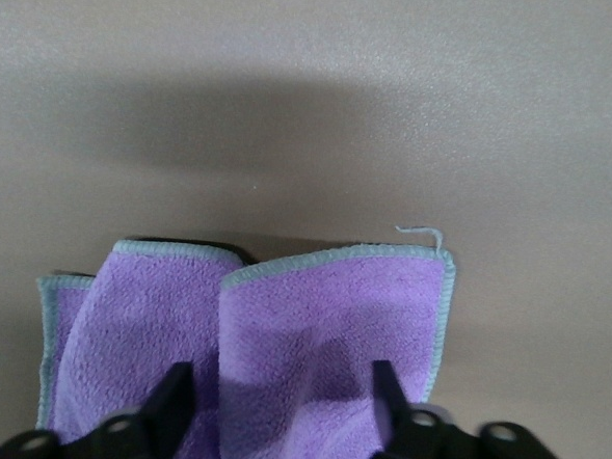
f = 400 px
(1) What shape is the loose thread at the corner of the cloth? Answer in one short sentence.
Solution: It is a thin strand that bends over like a hook.
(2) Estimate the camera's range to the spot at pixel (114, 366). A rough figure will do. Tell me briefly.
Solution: About 15 cm.
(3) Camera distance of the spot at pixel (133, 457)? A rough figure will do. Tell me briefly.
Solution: Depth: 9 cm.
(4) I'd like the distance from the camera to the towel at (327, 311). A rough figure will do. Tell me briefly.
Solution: The camera is 15 cm from the towel at (327, 311).
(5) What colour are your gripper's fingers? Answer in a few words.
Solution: They are black.
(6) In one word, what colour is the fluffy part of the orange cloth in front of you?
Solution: Purple, not orange.
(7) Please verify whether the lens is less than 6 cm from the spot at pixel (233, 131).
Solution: no
